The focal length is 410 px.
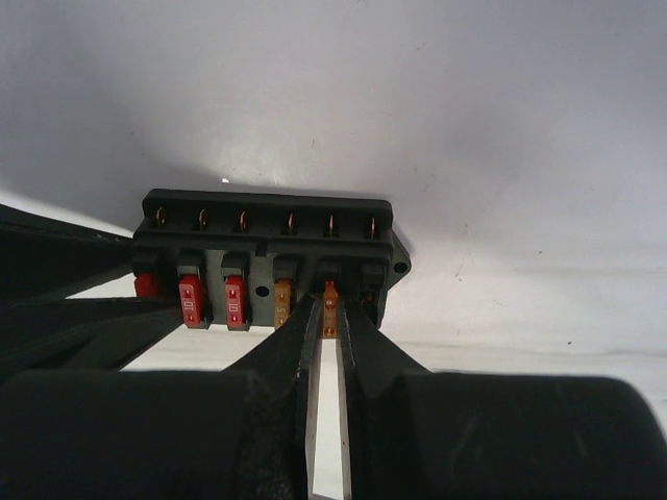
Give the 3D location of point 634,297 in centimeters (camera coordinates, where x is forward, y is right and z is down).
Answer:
(18.6, 13.7, 2.1)

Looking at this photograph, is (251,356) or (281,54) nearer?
(251,356)

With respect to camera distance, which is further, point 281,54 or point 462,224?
point 462,224

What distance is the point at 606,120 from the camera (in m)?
0.142

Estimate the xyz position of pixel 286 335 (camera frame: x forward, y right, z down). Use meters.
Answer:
(0.099, -0.012, 0.020)

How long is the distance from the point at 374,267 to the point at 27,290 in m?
0.114

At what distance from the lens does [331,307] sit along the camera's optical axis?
0.141 metres

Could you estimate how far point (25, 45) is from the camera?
0.427 ft

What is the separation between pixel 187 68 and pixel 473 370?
0.623 ft

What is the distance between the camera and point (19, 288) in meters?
0.127

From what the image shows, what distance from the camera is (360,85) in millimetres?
136

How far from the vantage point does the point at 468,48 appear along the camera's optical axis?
130mm

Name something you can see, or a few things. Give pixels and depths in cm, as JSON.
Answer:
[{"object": "orange fuse", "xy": [329, 297], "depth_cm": 14.0}]

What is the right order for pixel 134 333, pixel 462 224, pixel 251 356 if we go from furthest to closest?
pixel 462 224 > pixel 134 333 > pixel 251 356

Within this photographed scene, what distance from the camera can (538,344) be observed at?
0.665 ft

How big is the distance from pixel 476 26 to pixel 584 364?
0.176 m

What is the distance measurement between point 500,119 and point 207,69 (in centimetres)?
10.1

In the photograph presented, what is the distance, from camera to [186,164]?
15.2 cm
